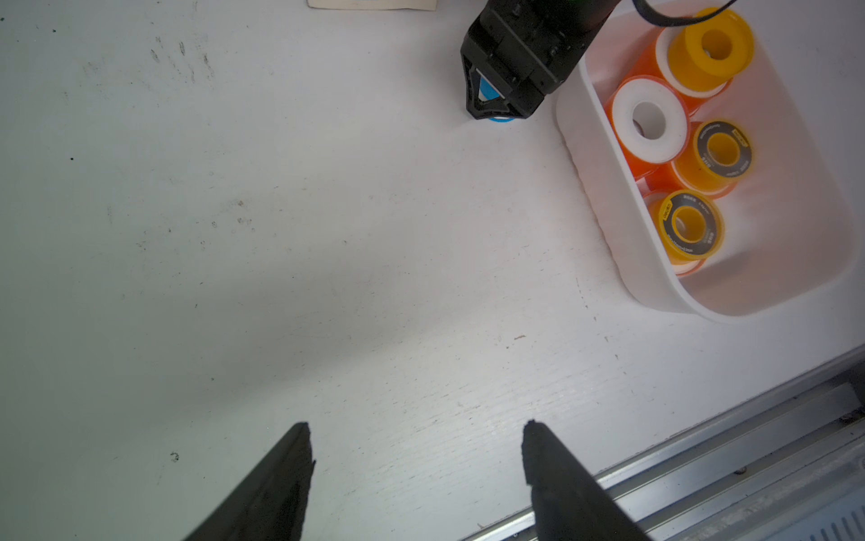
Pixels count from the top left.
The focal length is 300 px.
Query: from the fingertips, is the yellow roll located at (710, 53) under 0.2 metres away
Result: No.
